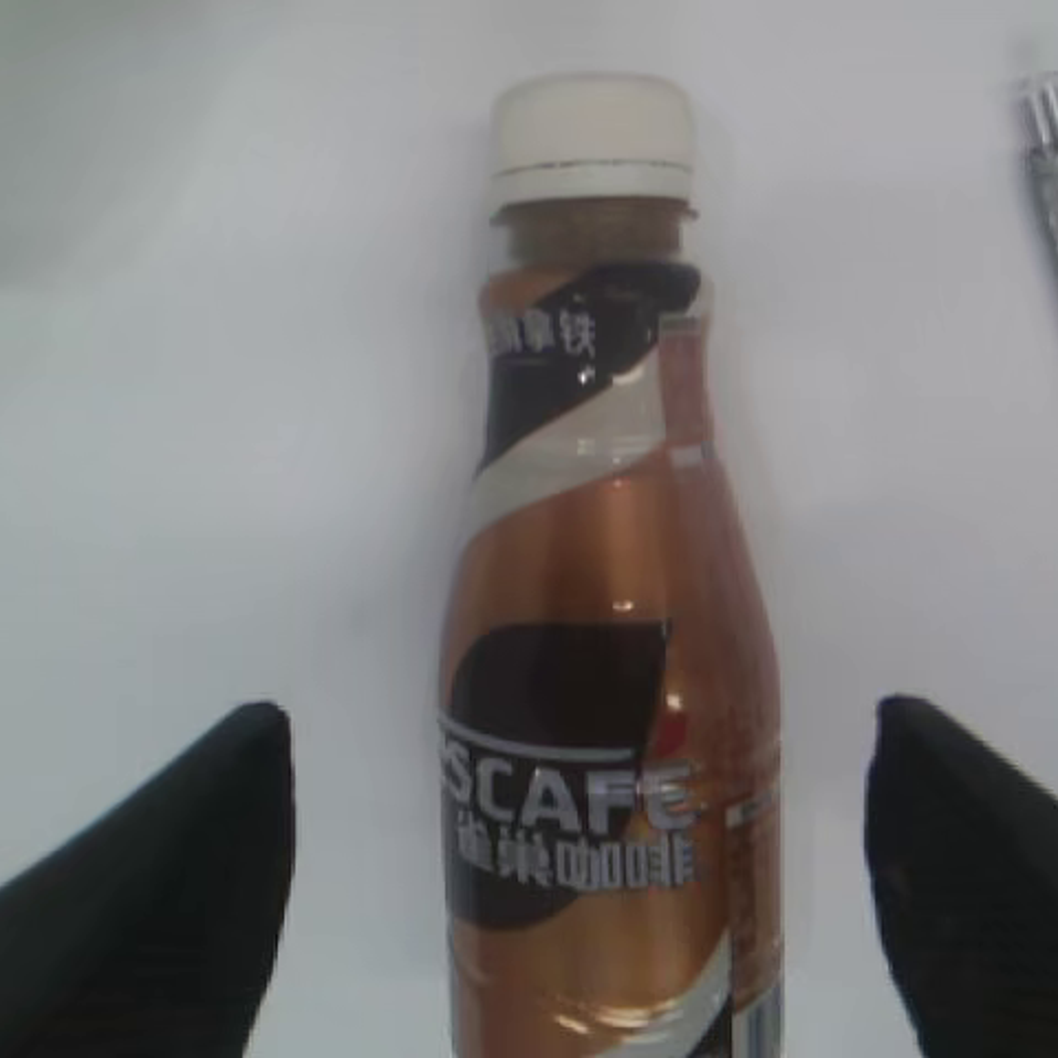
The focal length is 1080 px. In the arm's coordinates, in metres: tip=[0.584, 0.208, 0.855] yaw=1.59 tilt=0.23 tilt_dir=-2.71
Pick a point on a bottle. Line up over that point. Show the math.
Bottle: pixel (611, 715)
Going straight down, the gripper lands at: (602, 667)
Error right in the image ~ 0.001 m
Error up in the image ~ -0.007 m
Image right, in the arm's axes = (cos(yaw), sin(yaw)) = (cos(1.59), sin(1.59)) = (-0.019, 1.000)
Image up, in the arm's axes = (-sin(yaw), cos(yaw)) = (-1.000, -0.019)
Move = error right * image right + error up * image up = 0.001 * (-0.019, 1.000) + (-0.007) * (-1.000, -0.019) = (0.007, 0.001) m
New position = tip + move = (0.584, 0.208) + (0.007, 0.001) = (0.591, 0.209) m
Length of the move = sqrt(0.007**2 + 0.001**2) = 0.007 m
Lined up to begin with (within 0.02 m)? 0.007 < 0.02, so yes
